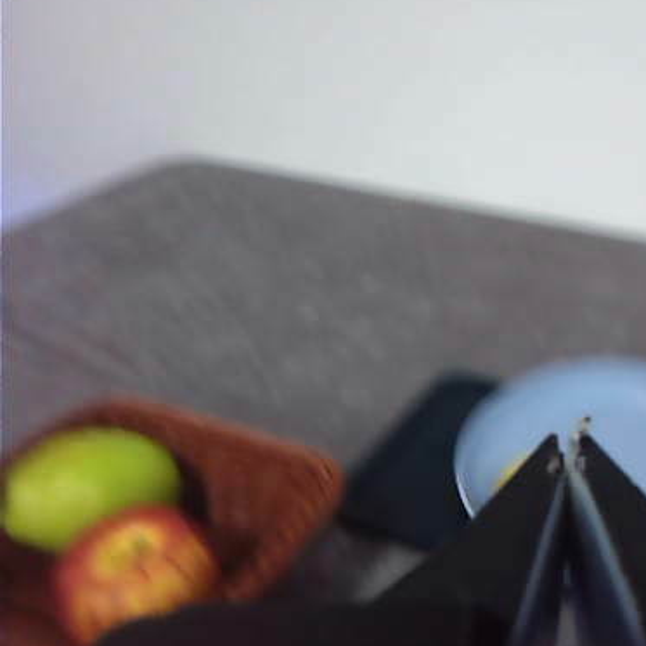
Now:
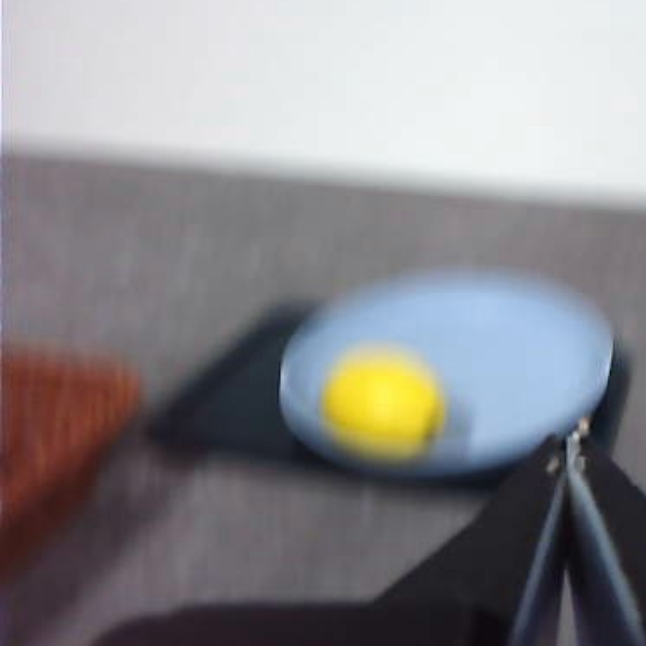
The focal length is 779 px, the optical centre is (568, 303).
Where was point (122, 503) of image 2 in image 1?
[320, 589]
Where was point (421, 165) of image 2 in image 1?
[571, 217]
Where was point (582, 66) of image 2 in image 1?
out of view
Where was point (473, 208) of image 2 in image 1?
[622, 269]
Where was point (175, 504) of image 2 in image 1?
[366, 596]
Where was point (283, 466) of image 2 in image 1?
hidden
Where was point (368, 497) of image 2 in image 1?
hidden
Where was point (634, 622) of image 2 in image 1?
on the gripper
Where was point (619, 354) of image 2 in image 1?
out of view
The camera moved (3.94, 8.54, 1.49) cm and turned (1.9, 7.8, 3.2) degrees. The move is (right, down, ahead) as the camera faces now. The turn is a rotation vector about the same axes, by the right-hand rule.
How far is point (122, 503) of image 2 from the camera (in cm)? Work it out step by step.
Same point in image 1: (320, 589)
Lens distortion: small
Corrected for the turn = (320, 589) rotated by (-1.9, -7.8, -3.2) degrees = (211, 653)
Parallax in y = 653 - 503 = 150 px
Pixels from centre = 653 - 303 = 350 px
Depth = (focal length * move down - pixels from centre * move ahead) / parallax = (779 * 8.54 - 350 * 1.49) / 150 = (6652.66 - 521.5) / 150 = 6131.16 / 150 = 40.9 cm
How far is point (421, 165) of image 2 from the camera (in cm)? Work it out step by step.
Same point in image 1: (571, 217)
Lens distortion: small
Corrected for the turn = (571, 217) rotated by (-1.9, -7.8, -3.2) degrees = (460, 245)
Parallax in y = 245 - 165 = 80 px
Pixels from centre = 245 - 303 = -58 px
Depth = (focal length * move down - pixels from centre * move ahead) / parallax = (779 * 8.54 - (-58) * 1.49) / 80 = (6652.66 - (-86.42)) / 80 = 6739.08 / 80 = 84.2 cm
